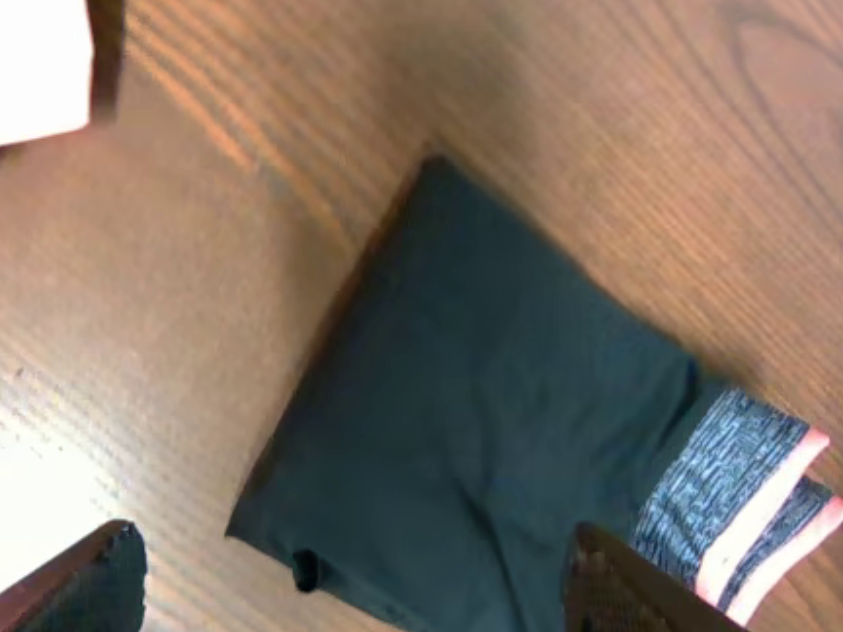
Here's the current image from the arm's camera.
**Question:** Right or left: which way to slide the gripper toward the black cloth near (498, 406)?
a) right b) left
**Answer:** a) right

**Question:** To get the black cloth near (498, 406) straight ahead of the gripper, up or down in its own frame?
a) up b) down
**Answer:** b) down

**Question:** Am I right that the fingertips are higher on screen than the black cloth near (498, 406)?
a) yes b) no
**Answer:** b) no

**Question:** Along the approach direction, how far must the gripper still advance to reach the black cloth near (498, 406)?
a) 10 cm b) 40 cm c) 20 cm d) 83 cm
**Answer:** c) 20 cm

